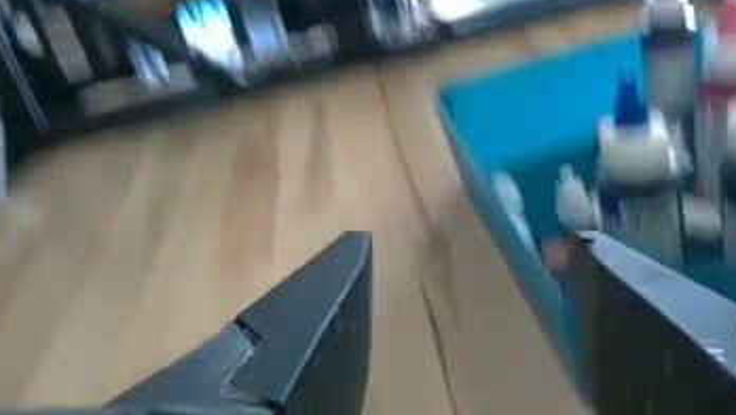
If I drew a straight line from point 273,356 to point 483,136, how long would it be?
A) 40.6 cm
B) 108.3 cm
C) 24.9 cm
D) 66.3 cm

A) 40.6 cm

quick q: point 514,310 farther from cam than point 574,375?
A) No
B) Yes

B) Yes

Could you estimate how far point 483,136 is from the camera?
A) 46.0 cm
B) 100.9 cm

A) 46.0 cm

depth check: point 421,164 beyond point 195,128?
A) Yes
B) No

B) No

